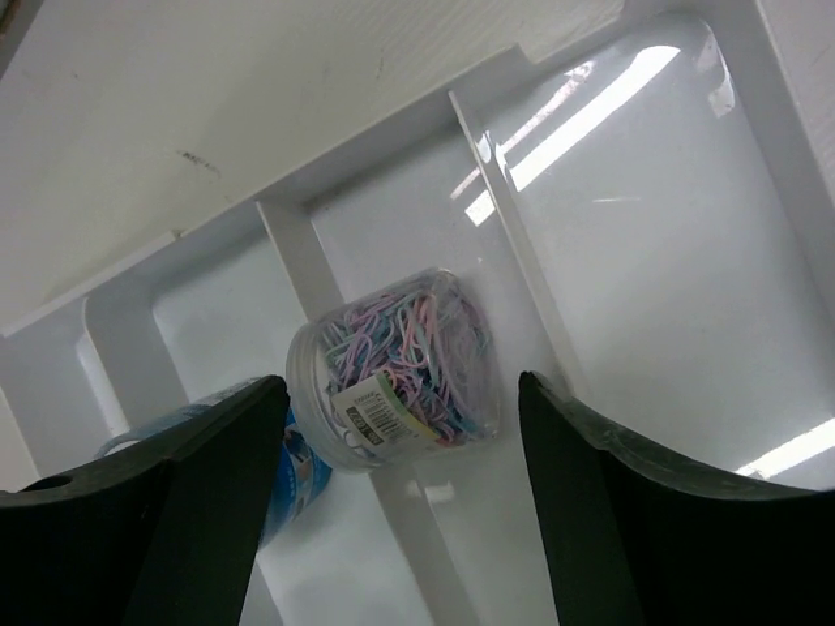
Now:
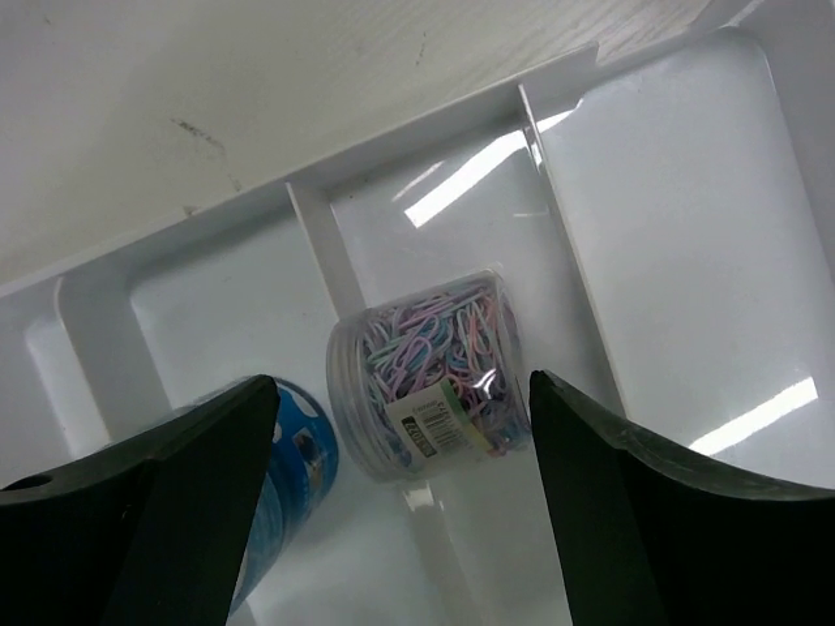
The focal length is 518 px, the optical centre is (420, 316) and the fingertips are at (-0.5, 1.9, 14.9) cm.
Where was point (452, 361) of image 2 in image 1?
[394, 356]
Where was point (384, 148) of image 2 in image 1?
[341, 162]
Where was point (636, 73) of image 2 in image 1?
[584, 62]
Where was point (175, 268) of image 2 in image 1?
[186, 282]
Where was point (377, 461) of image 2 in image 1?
[337, 450]
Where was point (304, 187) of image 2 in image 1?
[278, 203]
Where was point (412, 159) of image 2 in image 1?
[380, 168]
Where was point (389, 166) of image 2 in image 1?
[359, 177]
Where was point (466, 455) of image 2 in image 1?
[413, 444]
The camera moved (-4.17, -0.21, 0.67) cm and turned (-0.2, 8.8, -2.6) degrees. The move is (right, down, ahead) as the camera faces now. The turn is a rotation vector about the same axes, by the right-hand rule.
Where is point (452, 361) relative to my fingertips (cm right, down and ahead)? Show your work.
Same point in image 1: (394, 356)
Lens distortion: small
Corrected for the turn = (394, 356) rotated by (0.2, -8.8, 2.6) degrees = (311, 352)
Disparity in x = 311 - 452 = -141 px
Pixels from centre = 311 - 420 = -109 px
Depth = (focal length * move right - pixels from centre * move ahead) / disparity = (518 * (-4.17) - (-109) * 0.67) / (-141) = (-2160.06 - (-73.03)) / (-141) = -2087.03 / (-141) = 14.8 cm
Right of the camera = (x - centre x) * depth / focal length = (452 - 420) * 14.8 / 518 = 0.9 cm
Down from the camera = (y - centre y) * depth / focal length = (361 - 316) * 14.8 / 518 = 1.3 cm
Offset = (right, down, depth) - fingertips = (0.9, 1.3, 14.8) - (-0.5, 1.9, 14.9) = (1.4, -0.6, -0.1) cm
Between the fingers? yes
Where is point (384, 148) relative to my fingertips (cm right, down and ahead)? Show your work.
Same point in image 1: (341, 162)
Lens distortion: small
Corrected for the turn = (341, 162) rotated by (0.2, -8.8, 2.6) degrees = (264, 149)
Disparity in x = 264 - 384 = -120 px
Pixels from centre = 264 - 420 = -156 px
Depth = (focal length * move right - pixels from centre * move ahead) / disparity = (518 * (-4.17) - (-156) * 0.67) / (-120) = (-2160.06 - (-104.52)) / (-120) = -2055.54 / (-120) = 17.1 cm
Right of the camera = (x - centre x) * depth / focal length = (384 - 420) * 17.1 / 518 = -1.2 cm
Down from the camera = (y - centre y) * depth / focal length = (148 - 316) * 17.1 / 518 = -5.5 cm
Offset = (right, down, depth) - fingertips = (-1.2, -5.5, 17.1) - (-0.5, 1.9, 14.9) = (-0.7, -7.4, 2.2) cm
Between the fingers? no
